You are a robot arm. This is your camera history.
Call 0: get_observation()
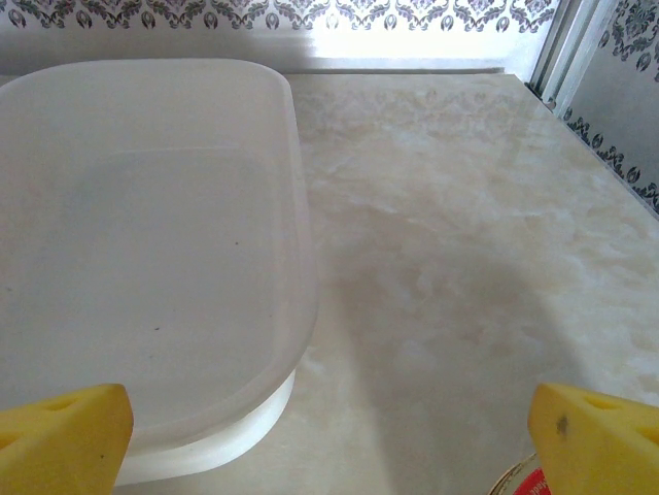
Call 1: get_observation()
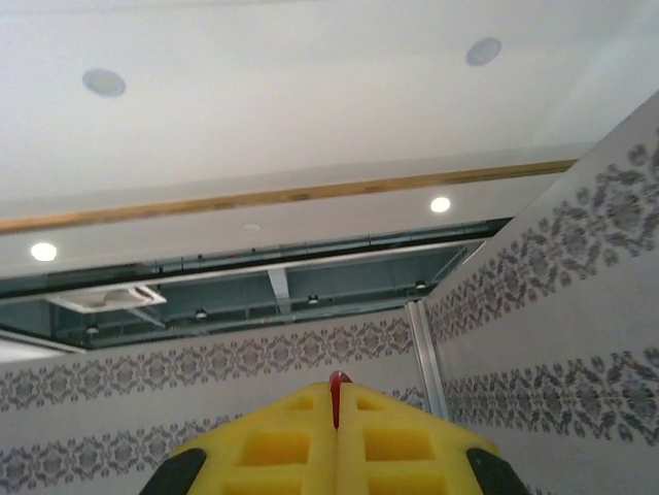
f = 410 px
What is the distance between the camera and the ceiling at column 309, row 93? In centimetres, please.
approximately 171.7 cm
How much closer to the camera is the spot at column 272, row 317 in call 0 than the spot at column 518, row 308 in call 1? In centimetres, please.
26.5 cm
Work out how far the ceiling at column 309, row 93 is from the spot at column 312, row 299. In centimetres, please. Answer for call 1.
approximately 332.9 cm
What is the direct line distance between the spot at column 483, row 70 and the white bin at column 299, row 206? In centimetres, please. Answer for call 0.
approximately 39.2 cm
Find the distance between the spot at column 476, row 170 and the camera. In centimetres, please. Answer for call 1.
approximately 253.5 cm
